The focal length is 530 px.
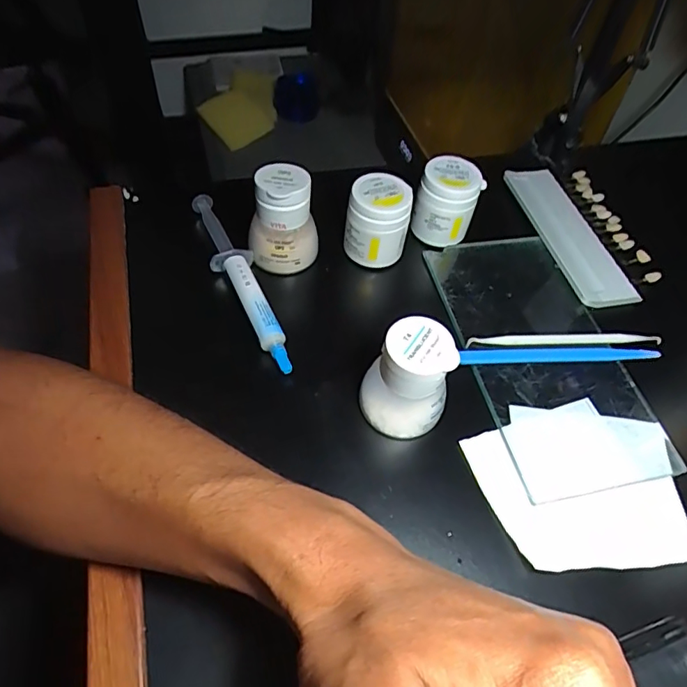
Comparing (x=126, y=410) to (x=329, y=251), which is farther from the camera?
(x=329, y=251)

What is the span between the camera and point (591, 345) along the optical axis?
0.352 m

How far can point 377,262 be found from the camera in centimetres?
37.9

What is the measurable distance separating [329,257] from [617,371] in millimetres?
210

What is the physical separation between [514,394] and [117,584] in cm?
24.4

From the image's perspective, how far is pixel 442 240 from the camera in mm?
394

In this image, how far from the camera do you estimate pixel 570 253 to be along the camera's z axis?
0.403m

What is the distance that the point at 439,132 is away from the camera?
628 mm

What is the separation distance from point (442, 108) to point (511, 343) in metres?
0.378

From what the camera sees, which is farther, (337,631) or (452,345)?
(452,345)

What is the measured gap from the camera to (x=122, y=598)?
24.7cm

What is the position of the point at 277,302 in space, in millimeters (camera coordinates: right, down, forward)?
(-50, -31, 397)

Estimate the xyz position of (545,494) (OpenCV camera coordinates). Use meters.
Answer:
(0.114, 0.085, 0.296)

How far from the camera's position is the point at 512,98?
0.582 meters

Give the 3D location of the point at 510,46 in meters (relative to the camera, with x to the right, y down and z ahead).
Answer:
(0.158, -0.282, 0.498)

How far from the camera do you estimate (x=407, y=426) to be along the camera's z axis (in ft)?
0.997

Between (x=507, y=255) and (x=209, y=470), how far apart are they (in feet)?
0.946

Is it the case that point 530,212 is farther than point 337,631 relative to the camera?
Yes

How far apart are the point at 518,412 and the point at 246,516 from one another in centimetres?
19.8

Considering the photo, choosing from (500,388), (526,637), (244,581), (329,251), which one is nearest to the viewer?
(526,637)

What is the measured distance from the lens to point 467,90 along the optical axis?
1.830 feet

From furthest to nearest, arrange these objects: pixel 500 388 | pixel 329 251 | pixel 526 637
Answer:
pixel 329 251
pixel 500 388
pixel 526 637

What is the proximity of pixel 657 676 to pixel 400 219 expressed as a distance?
28.1 centimetres
